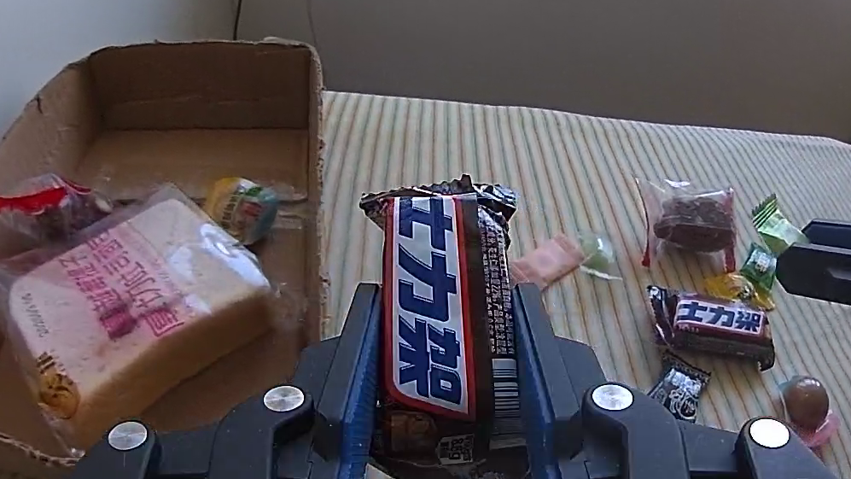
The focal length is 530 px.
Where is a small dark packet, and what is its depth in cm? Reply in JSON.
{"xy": [450, 426], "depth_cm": 9.2}
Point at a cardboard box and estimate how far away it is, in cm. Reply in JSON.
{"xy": [123, 122], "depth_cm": 31.1}
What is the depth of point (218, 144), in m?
0.315
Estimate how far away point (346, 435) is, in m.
0.071
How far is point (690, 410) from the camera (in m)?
0.200
